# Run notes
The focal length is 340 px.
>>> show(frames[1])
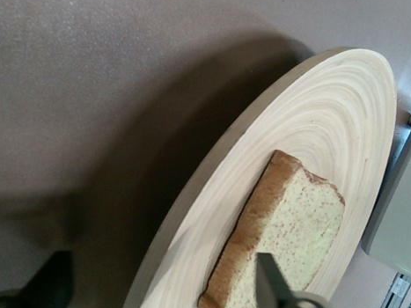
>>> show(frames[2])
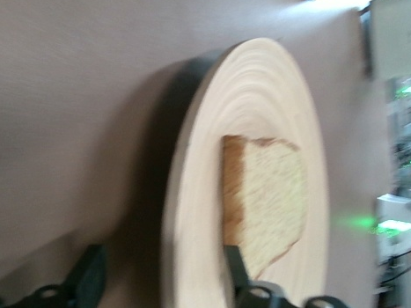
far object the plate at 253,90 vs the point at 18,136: plate at 253,90
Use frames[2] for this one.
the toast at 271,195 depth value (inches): 11.9
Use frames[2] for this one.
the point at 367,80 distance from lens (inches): 42.6
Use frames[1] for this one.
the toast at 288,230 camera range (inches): 8.5
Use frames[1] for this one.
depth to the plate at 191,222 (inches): 5.7
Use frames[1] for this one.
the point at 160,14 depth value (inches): 5.5
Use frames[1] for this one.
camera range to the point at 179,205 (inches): 5.5
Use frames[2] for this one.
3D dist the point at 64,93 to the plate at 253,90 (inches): 6.4
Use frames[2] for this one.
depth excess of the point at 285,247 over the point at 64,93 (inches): 6.4
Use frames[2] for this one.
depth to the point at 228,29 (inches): 12.4
